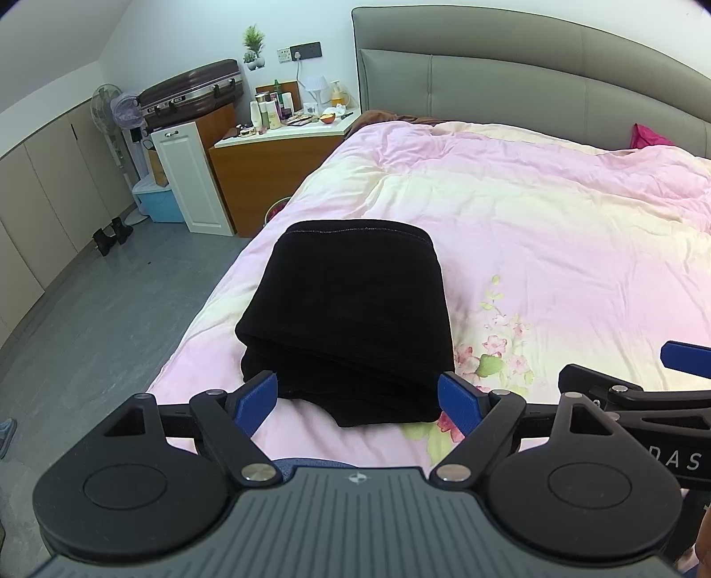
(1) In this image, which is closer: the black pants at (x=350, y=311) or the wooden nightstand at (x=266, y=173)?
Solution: the black pants
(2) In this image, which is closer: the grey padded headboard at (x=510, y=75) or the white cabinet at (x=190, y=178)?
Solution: the grey padded headboard
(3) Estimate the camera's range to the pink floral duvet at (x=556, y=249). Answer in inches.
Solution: 19.4 inches
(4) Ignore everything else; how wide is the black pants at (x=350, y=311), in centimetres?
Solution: 23.4 centimetres
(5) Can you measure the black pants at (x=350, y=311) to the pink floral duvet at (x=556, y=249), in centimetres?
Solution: 40.1 centimetres
